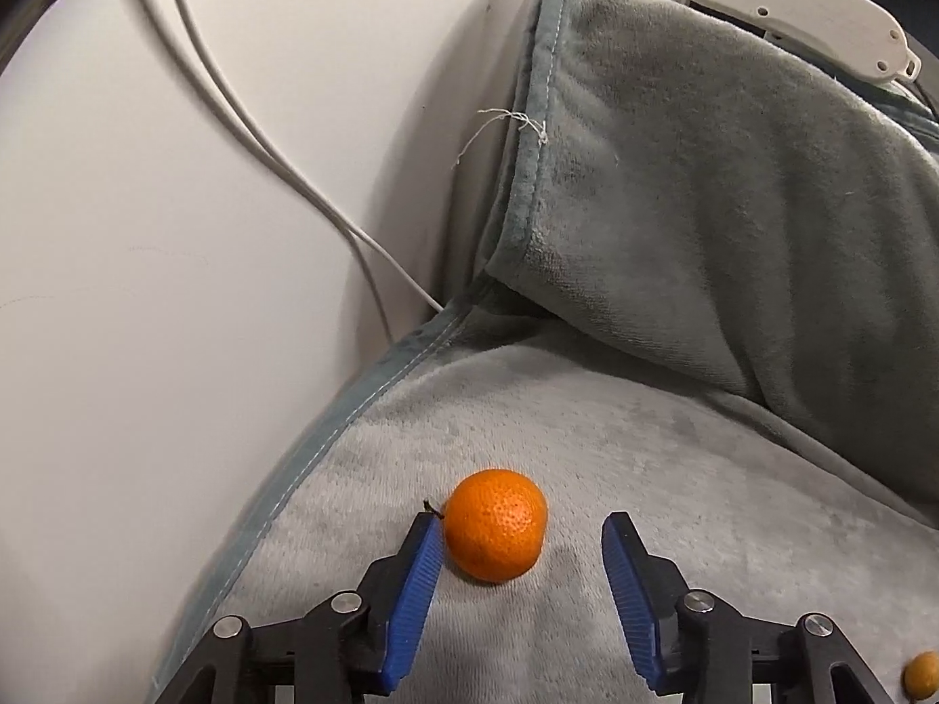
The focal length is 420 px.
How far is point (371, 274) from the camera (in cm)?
16.1
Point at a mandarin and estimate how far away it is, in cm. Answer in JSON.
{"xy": [496, 525], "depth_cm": 12.0}
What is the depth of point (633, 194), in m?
0.16
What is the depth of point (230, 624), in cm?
6.3
